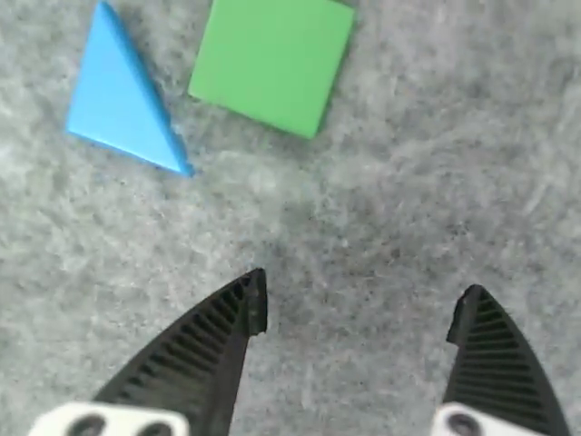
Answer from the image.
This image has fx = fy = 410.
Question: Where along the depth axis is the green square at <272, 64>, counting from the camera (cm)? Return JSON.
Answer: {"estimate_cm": 10.7}

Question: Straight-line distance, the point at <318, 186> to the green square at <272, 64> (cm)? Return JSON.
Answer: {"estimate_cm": 3.7}

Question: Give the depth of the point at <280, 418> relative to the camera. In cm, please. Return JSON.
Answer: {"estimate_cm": 13.6}

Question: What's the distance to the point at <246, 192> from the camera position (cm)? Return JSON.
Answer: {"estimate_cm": 12.1}

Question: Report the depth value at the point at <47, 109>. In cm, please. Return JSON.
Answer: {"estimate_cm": 11.4}

